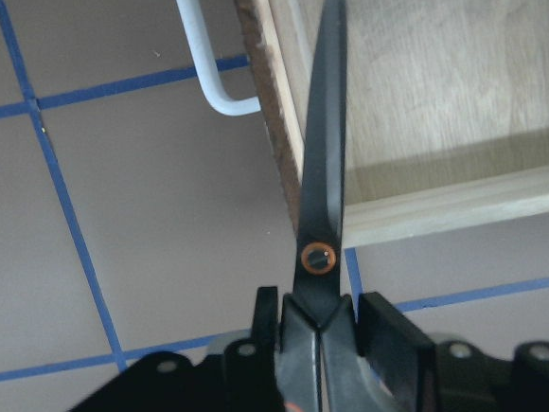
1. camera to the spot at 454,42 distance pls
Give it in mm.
Maybe 289 mm.
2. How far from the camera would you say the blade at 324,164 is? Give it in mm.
Roughly 133 mm from the viewpoint.
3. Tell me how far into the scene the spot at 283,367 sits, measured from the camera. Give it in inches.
The camera is 5 in from the spot at 283,367.
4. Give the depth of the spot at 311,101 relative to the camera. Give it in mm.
I'd estimate 134 mm.
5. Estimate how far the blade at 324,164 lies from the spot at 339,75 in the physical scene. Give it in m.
About 0.03 m apart.
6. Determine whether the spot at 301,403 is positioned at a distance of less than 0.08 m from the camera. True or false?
false
